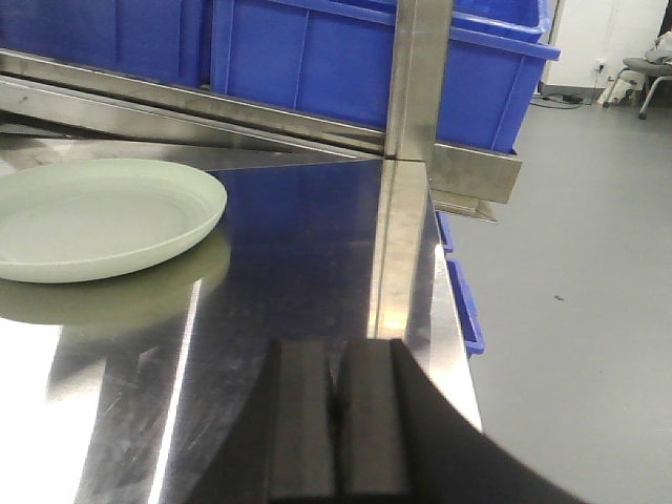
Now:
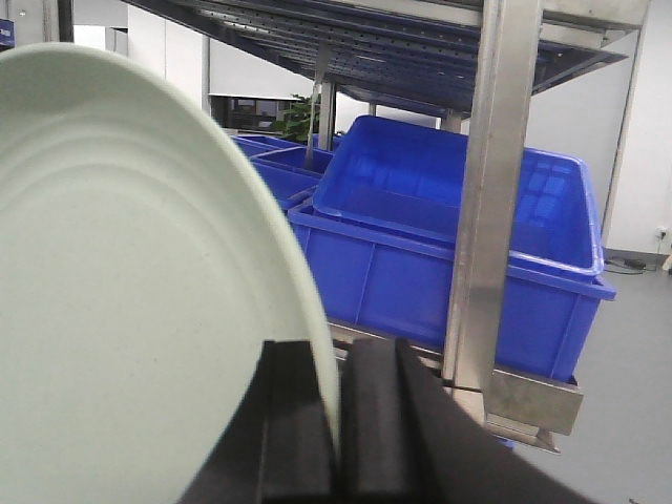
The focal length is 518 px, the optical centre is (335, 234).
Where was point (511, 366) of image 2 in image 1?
[453, 140]
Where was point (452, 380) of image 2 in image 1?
[394, 154]
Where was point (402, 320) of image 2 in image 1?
[342, 102]
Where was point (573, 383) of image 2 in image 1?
[513, 154]
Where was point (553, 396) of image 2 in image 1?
[493, 165]
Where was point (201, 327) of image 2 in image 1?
out of view
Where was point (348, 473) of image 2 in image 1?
on the gripper
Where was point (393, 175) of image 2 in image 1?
out of view
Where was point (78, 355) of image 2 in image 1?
out of view
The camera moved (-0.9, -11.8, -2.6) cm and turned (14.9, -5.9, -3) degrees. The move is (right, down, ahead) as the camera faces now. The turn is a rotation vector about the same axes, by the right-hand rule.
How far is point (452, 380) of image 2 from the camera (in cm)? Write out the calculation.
In image 1: (394, 154)
Lens distortion: small
Corrected for the turn = (394, 154) rotated by (-14.9, 5.9, 3) degrees = (449, 294)
Shift in y = 294 − 380 = -86 px
Pixels from centre = 294 − 234 = 60 px
Depth = (focal length × move down − pixels from centre × move ahead) / shift = (518 × (-11.8) − 60 × (-2.6)) / (-86) = (-6112.4 − (-156)) / (-86) = -5956.4 / (-86) = 69.3 cm
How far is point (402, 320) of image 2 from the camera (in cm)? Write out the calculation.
In image 1: (342, 102)
Lens distortion: small
Corrected for the turn = (342, 102) rotated by (-14.9, 5.9, 3) degrees = (398, 241)
Shift in y = 241 − 320 = -79 px
Pixels from centre = 241 − 234 = 7 px
Depth = (focal length × move down − pixels from centre × move ahead) / shift = (518 × (-11.8) − 7 × (-2.6)) / (-79) = (-6112.4 − (-18.2)) / (-79) = -6094.2 / (-79) = 77.1 cm
